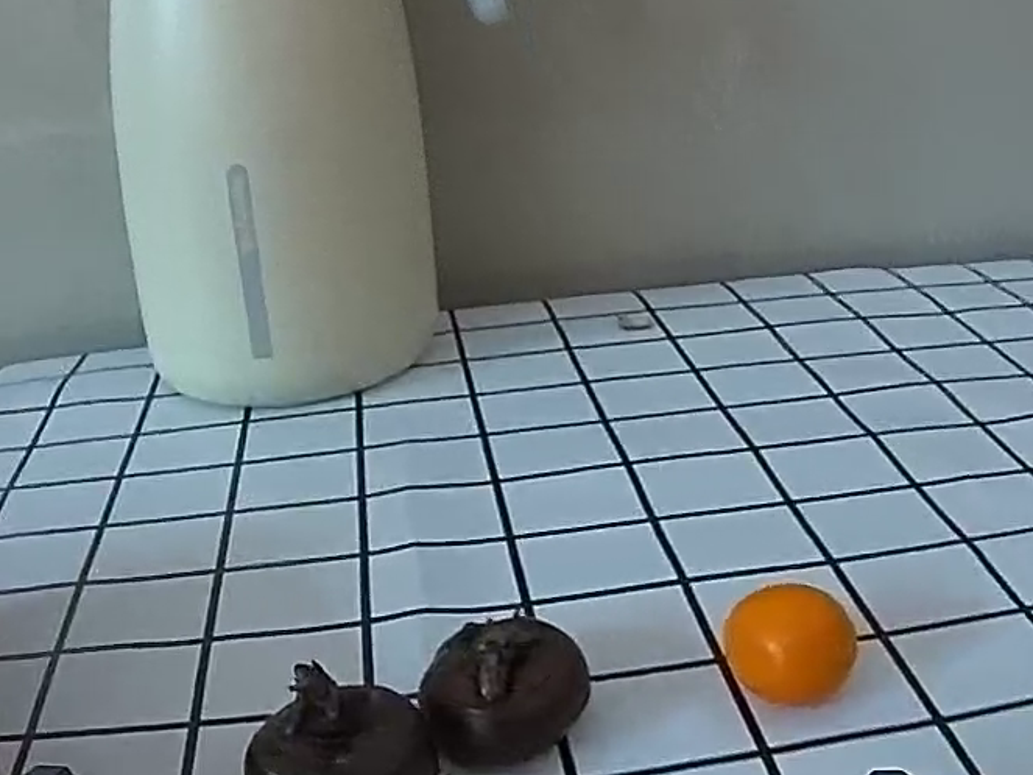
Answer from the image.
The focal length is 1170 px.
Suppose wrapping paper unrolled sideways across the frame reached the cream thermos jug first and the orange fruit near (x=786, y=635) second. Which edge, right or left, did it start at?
left
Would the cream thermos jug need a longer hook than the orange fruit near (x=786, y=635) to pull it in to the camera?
yes
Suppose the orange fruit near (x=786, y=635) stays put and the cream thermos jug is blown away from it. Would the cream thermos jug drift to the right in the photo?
no
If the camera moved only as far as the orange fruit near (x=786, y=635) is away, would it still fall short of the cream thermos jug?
yes
